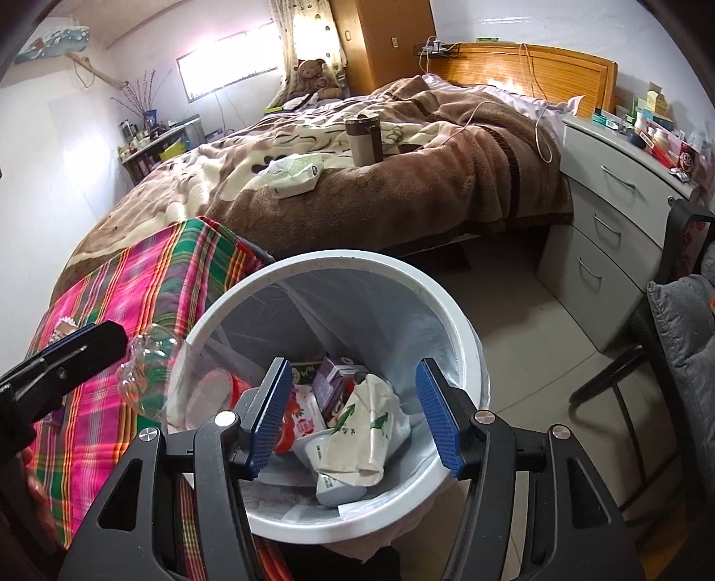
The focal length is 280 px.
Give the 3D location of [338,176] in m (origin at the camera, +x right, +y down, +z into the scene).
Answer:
(-0.024, -0.255, 0.546)

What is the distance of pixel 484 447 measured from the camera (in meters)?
0.061

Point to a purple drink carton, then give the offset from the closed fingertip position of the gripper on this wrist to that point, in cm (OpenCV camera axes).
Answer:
(333, 384), offset (-1.9, 5.5, 15.0)

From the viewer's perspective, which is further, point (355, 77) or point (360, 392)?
point (355, 77)

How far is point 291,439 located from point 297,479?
4.7 centimetres

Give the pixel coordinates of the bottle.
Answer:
(148,375)

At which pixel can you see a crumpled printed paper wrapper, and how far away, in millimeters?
[364, 429], 206 millimeters

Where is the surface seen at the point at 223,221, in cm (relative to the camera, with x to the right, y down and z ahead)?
(-27.1, -16.2, 53.0)

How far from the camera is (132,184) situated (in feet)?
5.689

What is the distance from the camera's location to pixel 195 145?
5.985 ft

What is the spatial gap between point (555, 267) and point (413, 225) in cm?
54.0

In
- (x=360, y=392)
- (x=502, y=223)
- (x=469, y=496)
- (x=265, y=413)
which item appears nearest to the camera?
(x=469, y=496)

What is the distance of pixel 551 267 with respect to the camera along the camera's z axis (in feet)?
2.332

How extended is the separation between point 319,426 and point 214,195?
62.7 cm

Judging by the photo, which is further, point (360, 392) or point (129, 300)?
point (129, 300)

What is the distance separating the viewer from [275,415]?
3.52 inches

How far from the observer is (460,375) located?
161 millimetres

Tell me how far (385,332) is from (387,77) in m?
1.942

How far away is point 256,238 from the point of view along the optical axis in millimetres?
514

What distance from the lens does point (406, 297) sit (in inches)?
9.11
